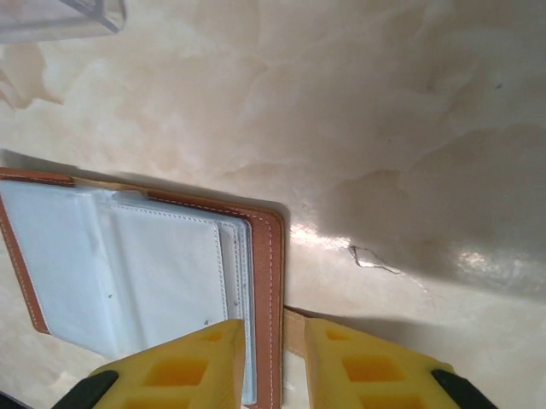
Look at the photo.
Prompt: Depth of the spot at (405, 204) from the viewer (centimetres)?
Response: 9.7 centimetres

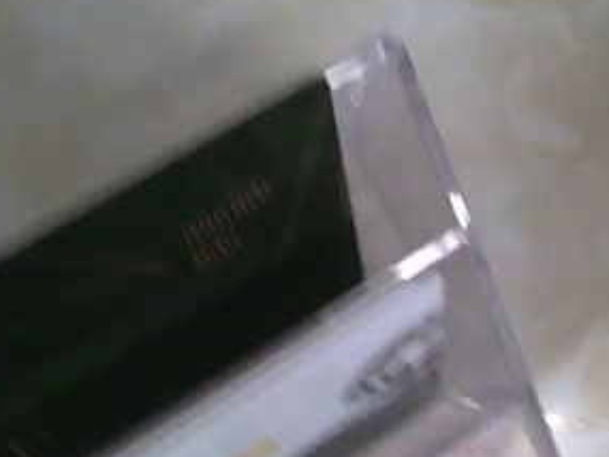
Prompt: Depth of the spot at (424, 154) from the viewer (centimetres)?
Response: 19.3 centimetres

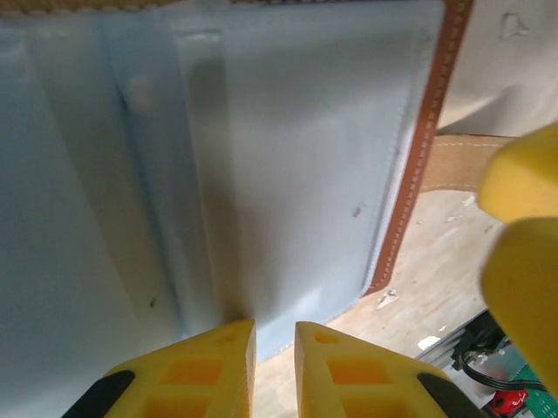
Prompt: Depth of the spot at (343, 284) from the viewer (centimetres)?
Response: 11.7 centimetres

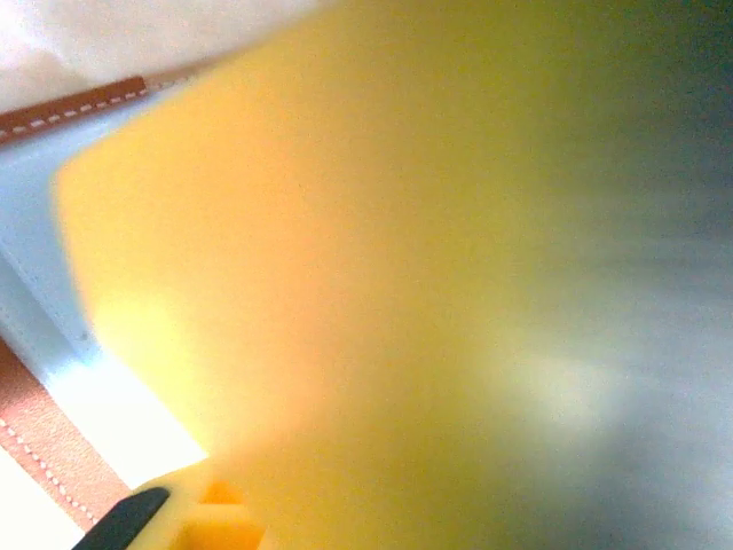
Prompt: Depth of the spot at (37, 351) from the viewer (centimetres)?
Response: 9.7 centimetres

